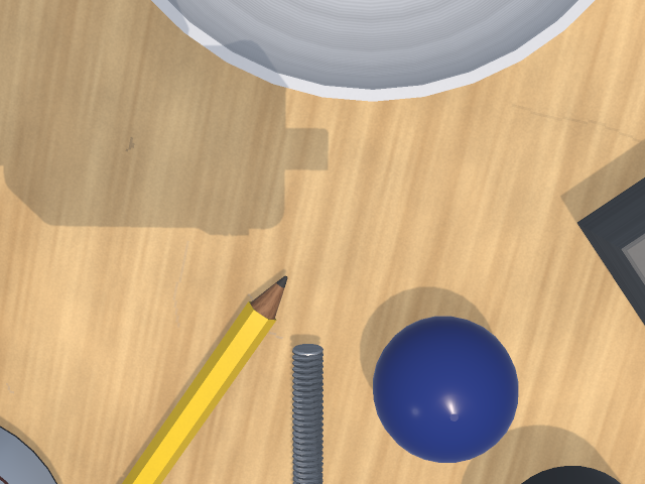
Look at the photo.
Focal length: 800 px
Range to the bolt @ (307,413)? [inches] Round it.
10 in

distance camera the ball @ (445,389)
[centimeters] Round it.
22 cm

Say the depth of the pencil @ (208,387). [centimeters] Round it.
25 cm

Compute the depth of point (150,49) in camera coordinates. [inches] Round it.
10 in

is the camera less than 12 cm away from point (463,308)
no

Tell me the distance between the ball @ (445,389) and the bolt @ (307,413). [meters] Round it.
0.05 m

